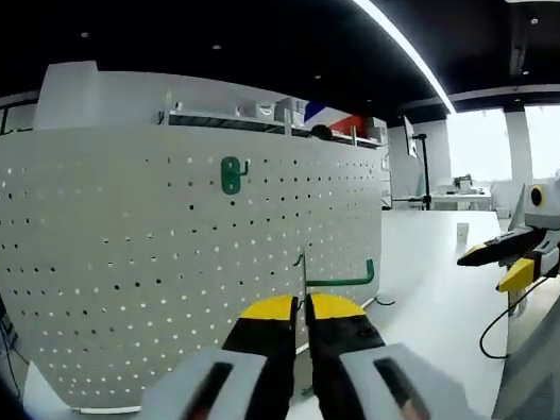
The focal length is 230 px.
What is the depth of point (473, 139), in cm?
406.7
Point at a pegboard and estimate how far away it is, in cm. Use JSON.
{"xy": [129, 264], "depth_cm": 17.6}
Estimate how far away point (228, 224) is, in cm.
25.9
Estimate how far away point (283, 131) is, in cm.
288.8
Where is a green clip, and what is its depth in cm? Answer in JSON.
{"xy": [230, 166], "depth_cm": 26.0}
